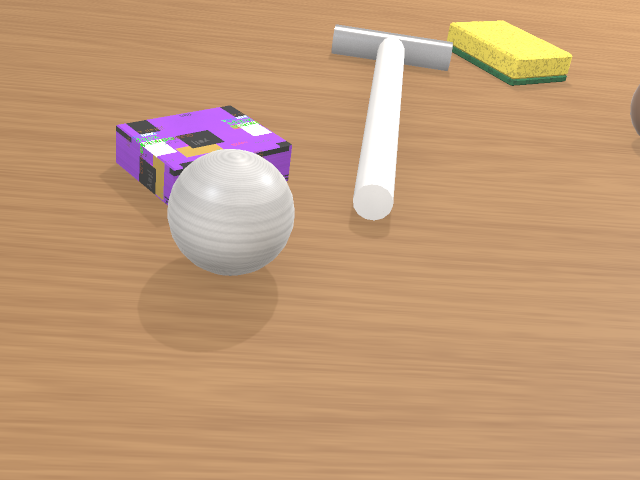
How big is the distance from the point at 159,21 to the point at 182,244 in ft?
1.500

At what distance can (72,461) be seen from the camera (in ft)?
1.109

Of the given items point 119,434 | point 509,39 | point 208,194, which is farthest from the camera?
point 509,39

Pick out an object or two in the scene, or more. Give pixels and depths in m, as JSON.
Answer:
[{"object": "ball", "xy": [231, 212], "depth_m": 0.424}, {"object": "hammer", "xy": [384, 106], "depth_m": 0.641}]

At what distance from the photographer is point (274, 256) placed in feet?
1.480

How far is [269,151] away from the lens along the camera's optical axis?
0.548 meters

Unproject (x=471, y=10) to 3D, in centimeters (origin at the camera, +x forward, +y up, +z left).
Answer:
(101.8, 27.0, -17.8)

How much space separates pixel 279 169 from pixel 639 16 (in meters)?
0.727

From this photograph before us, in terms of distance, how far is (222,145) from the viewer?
1.779 ft

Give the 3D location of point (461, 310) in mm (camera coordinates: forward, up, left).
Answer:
(464, -38, -76)

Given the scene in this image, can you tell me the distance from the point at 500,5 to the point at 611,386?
73.2 centimetres

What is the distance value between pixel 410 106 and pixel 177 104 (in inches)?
7.61

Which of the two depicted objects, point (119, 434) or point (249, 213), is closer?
point (119, 434)

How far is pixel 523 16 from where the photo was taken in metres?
1.023

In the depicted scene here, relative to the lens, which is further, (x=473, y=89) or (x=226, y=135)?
(x=473, y=89)

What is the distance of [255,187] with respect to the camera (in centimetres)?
42.9

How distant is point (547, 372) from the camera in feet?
1.396

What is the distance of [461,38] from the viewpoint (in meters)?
0.848
